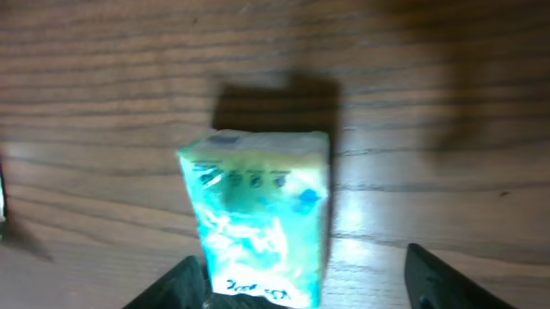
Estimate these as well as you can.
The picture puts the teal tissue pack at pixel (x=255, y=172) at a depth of 10 cm.
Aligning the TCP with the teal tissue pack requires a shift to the left.
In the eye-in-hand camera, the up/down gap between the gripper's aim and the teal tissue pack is 3 cm up.
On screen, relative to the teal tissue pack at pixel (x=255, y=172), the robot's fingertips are lower.
